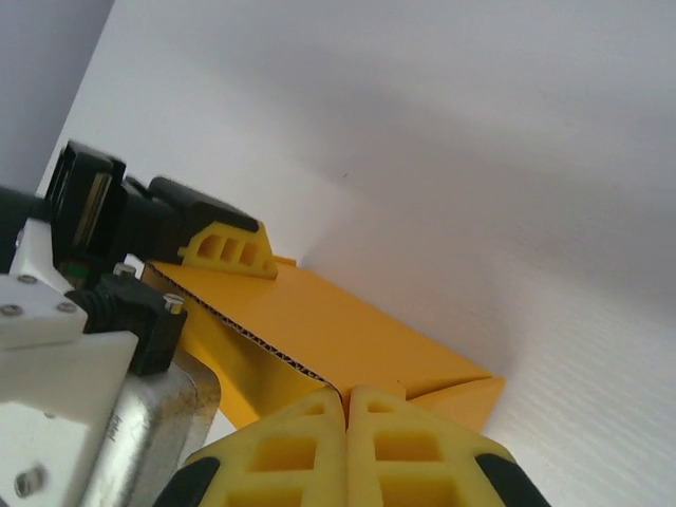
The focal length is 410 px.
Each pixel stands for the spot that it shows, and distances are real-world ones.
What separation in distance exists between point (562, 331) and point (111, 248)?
0.668 ft

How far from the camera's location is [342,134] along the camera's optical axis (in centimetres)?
28.4

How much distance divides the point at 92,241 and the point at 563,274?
0.21 meters

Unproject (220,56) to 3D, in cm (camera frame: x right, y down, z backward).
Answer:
(-11.1, -18.1, -37.9)

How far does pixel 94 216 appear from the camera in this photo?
0.549 feet

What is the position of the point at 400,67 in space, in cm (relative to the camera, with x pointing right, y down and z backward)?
(3.9, -12.1, -26.8)

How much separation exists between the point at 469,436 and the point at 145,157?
1.420 ft

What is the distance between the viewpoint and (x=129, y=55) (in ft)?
1.57

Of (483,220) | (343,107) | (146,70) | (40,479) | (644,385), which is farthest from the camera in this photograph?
(146,70)

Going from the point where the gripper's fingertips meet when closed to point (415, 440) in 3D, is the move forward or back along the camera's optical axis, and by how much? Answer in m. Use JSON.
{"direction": "back", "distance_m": 0.022}

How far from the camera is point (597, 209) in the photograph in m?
0.19

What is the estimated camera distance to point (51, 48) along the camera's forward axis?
0.54 metres

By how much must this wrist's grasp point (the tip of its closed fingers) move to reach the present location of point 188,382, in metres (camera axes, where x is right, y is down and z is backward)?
(-0.052, 0.008, -0.043)

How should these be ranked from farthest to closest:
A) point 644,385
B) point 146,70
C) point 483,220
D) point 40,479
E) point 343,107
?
point 146,70 > point 343,107 > point 483,220 > point 644,385 > point 40,479

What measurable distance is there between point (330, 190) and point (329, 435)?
224 mm

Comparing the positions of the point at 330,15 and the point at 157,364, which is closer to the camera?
the point at 157,364

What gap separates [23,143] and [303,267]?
0.52 meters

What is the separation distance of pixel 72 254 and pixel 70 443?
0.08 metres

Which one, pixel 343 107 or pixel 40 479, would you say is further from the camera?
pixel 343 107

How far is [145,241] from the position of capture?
0.17 metres

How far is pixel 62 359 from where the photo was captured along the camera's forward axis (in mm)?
108

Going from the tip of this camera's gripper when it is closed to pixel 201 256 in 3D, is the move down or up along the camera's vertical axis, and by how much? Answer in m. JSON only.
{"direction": "up", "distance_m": 0.034}

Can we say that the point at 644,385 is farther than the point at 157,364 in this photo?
Yes

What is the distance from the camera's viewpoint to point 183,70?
1.344ft

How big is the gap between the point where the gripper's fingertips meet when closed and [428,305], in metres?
0.14

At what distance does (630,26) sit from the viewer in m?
0.20

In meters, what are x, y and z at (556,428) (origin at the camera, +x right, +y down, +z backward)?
(0.099, 0.080, -0.187)
